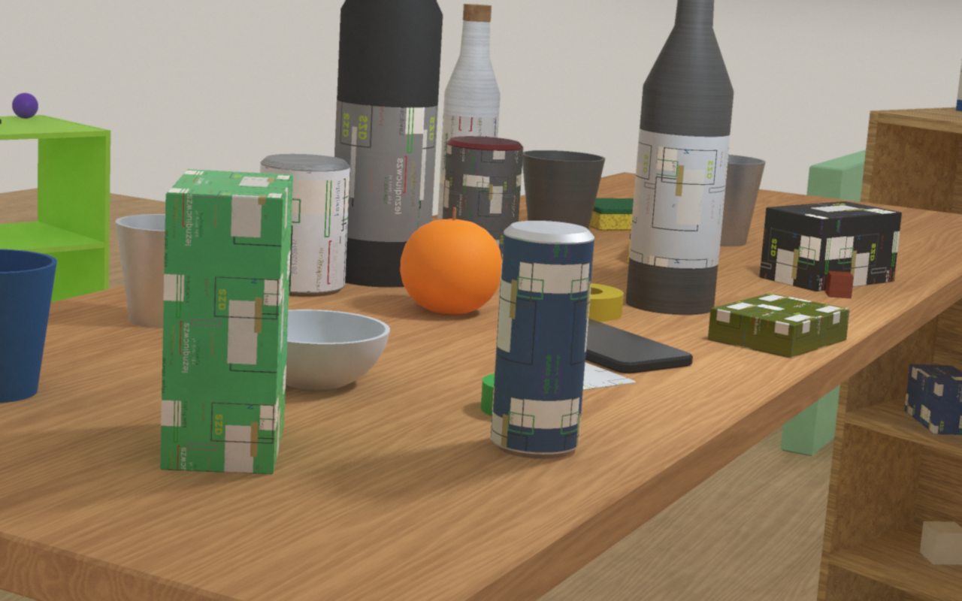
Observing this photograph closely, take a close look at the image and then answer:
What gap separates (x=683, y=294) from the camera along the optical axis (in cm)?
138.1

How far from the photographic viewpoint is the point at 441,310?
1315 mm

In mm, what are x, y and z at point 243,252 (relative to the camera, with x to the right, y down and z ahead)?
(-127, -26, 885)

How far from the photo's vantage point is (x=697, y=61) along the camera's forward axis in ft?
4.431

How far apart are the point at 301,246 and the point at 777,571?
2147 millimetres

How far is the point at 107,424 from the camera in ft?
3.231

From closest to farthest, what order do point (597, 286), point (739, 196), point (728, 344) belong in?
1. point (728, 344)
2. point (597, 286)
3. point (739, 196)

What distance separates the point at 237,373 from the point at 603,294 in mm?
515

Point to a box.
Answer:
(225,321)

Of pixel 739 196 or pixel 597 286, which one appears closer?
pixel 597 286

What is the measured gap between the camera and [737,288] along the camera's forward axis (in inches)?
59.46

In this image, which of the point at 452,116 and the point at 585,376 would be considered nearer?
the point at 585,376

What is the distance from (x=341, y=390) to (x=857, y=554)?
1765mm

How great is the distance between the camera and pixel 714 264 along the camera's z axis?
1.393 metres

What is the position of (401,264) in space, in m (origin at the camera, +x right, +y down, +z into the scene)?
(-0.064, -0.029, 1.323)

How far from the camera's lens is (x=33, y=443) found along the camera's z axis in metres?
0.941

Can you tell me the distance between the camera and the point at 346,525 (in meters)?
0.841

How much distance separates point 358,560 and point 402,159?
655 mm
